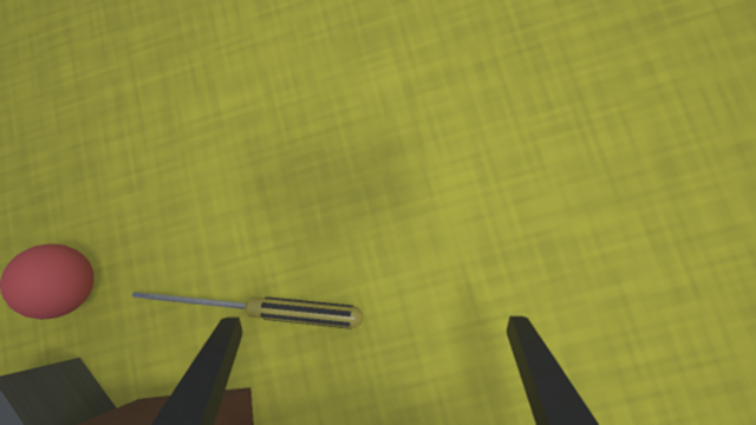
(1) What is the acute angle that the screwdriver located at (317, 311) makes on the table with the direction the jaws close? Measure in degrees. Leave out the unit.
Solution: 5
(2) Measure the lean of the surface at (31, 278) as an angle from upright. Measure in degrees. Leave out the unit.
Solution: 67
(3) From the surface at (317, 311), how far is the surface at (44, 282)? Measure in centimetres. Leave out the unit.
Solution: 13.5
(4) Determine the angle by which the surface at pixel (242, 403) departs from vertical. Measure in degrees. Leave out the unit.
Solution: 0
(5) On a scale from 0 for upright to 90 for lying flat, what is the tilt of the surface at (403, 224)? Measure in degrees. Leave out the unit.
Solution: 90
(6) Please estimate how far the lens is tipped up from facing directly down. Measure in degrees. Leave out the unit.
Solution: 11
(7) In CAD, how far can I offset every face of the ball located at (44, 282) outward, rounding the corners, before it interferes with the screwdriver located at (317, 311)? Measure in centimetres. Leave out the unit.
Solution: 2.2
